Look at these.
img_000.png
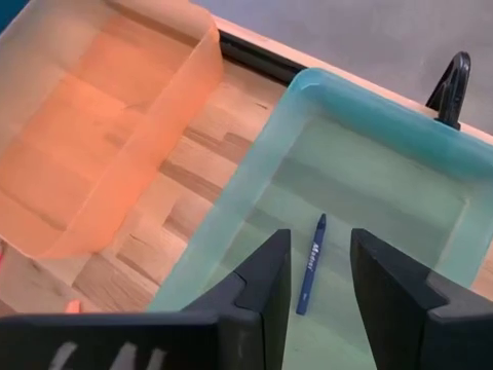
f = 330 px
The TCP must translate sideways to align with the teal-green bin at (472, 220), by 0.147 metres to the right.
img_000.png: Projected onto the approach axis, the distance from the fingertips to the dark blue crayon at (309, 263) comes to 0.154 metres.
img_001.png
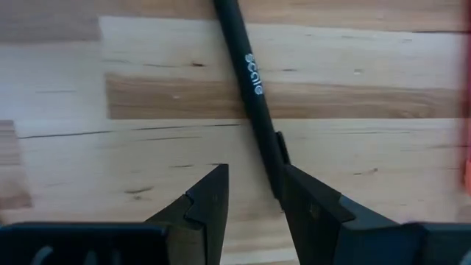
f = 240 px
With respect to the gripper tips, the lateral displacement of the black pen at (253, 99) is 0.003 metres to the left.
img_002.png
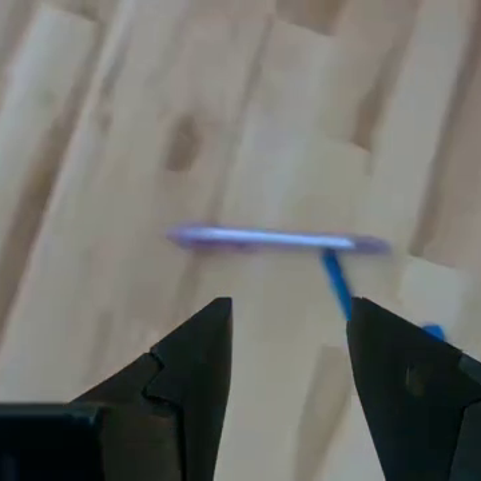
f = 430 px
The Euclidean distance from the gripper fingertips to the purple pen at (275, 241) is 0.157 metres.
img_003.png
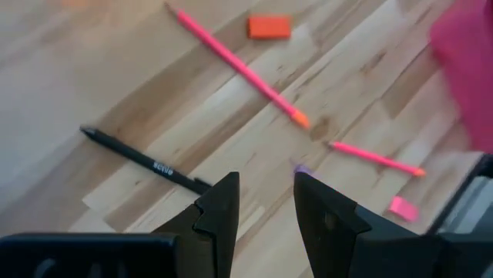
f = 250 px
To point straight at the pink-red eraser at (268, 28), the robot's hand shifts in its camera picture up.
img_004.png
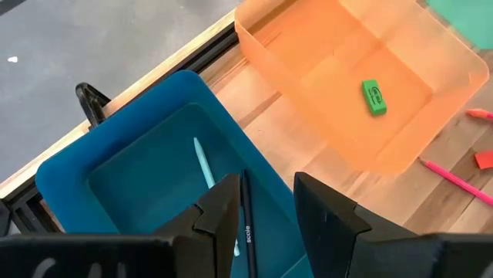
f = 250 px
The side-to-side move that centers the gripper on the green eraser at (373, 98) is 0.157 metres to the right.
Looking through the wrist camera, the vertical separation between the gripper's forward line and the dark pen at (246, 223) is 0.136 metres down.
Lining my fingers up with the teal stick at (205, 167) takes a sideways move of 0.063 metres to the left.
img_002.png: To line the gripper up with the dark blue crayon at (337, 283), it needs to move 0.039 metres to the right.
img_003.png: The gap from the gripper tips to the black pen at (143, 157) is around 0.148 metres.
